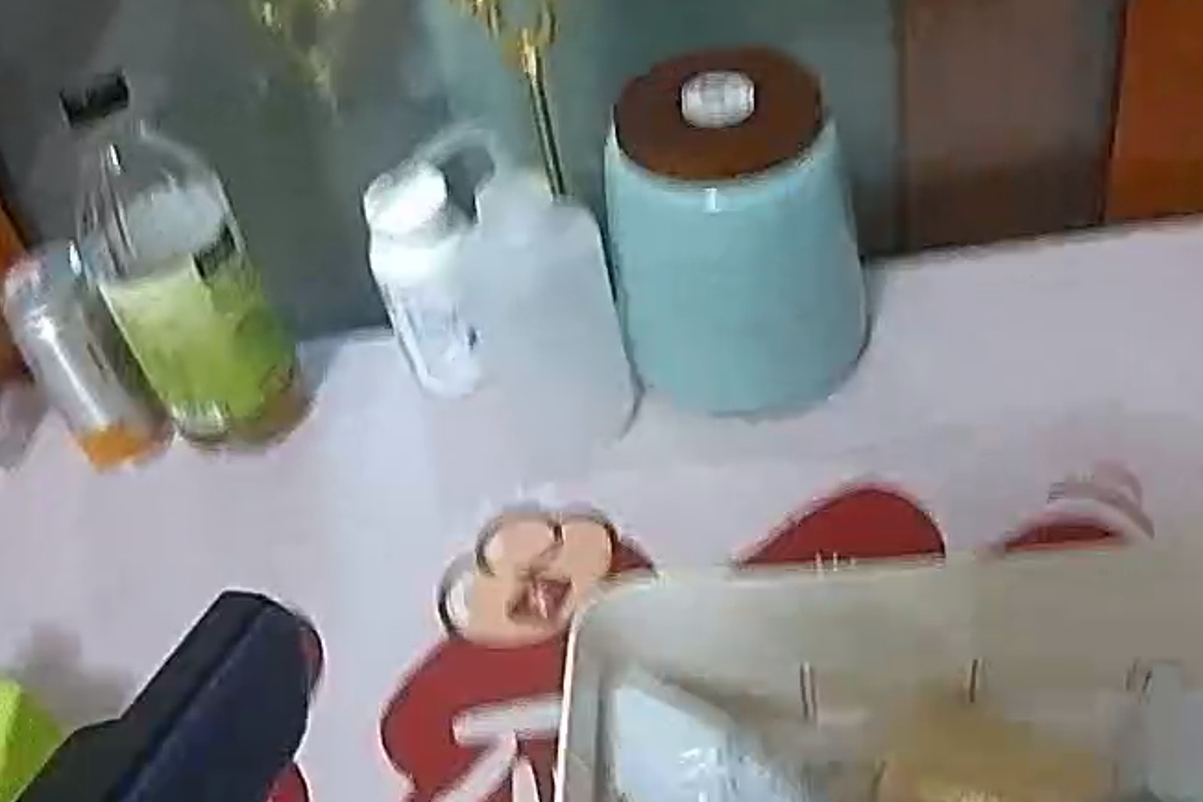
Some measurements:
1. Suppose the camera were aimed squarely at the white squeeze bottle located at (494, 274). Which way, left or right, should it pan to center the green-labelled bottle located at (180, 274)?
Left
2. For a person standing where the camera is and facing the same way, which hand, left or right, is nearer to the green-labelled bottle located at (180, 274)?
Left
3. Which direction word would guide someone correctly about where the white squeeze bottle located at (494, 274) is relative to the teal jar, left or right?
Left
